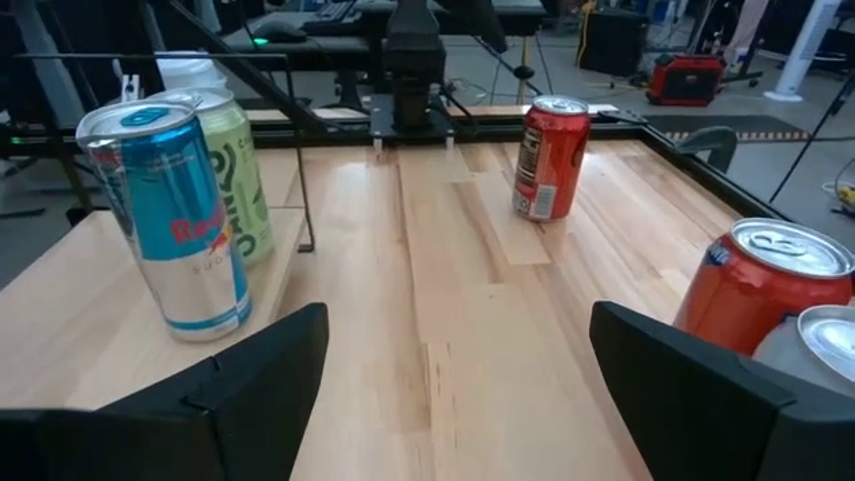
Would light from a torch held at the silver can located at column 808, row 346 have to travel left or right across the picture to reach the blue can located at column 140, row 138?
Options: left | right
left
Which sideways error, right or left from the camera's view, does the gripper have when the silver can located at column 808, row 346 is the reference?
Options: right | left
left
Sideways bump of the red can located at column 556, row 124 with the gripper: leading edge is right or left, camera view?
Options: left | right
right
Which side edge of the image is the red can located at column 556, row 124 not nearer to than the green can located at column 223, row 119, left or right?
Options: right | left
left
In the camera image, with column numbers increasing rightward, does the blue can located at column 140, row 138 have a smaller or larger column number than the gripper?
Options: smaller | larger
smaller
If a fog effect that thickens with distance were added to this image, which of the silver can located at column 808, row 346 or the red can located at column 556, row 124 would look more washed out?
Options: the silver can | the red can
the red can
